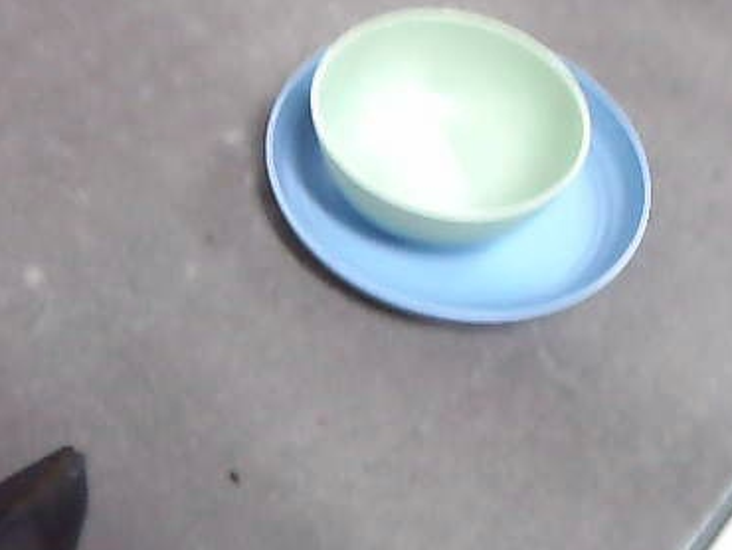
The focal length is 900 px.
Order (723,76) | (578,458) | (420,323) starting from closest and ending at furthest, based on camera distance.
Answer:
(578,458)
(420,323)
(723,76)

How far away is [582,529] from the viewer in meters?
0.38

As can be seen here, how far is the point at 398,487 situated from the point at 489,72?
0.23m

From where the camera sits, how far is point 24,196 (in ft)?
1.47

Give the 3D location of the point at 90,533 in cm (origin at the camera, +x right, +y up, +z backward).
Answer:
(-10.6, -10.0, -35.9)

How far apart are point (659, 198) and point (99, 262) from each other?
0.967 ft

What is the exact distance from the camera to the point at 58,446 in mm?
379

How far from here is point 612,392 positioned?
0.41m

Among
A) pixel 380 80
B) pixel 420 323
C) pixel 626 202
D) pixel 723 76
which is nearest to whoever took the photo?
pixel 420 323

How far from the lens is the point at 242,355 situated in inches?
16.09

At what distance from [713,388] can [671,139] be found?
16.5cm

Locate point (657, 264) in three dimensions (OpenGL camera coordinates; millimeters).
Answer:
(152, 6, -461)

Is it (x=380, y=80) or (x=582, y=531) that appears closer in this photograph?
(x=582, y=531)

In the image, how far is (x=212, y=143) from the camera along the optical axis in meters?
0.48

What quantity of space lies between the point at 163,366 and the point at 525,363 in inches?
6.47

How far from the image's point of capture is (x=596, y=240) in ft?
1.49

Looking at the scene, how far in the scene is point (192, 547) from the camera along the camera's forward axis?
1.179ft

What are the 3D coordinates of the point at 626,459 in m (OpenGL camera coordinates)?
(0.116, -0.082, -0.395)

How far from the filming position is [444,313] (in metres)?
0.41

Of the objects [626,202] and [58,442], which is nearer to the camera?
[58,442]

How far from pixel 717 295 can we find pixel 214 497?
0.875 feet

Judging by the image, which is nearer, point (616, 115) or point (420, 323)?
point (420, 323)

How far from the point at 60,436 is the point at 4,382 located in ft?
0.12
